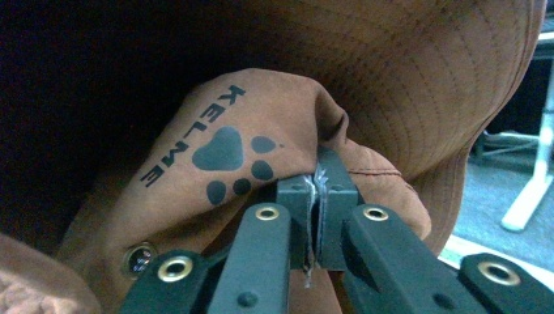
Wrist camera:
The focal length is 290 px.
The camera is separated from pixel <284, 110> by 0.09 m.
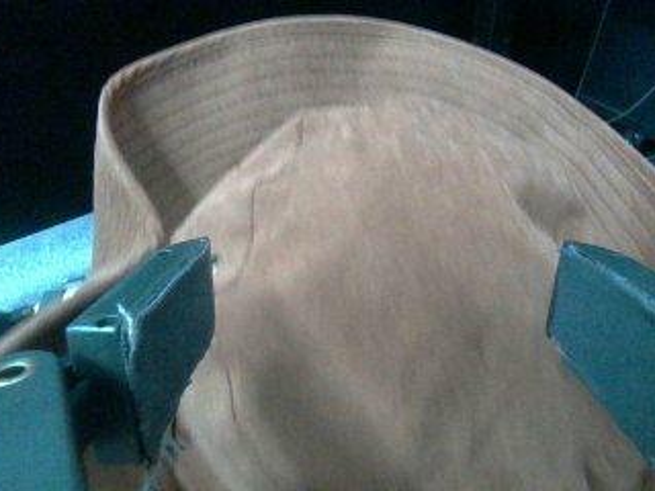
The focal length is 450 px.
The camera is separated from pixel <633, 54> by 1.23 m.
